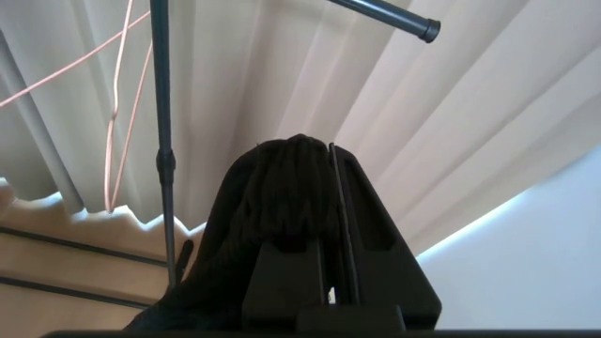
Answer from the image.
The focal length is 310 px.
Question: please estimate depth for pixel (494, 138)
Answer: Estimated at 80.0 centimeters.

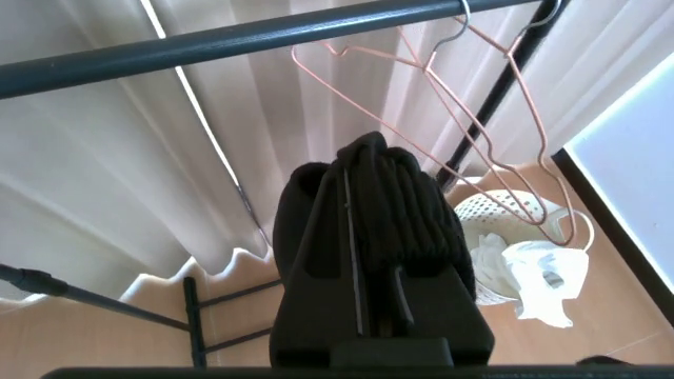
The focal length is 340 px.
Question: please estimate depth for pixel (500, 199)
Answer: Estimated at 130.0 centimeters.

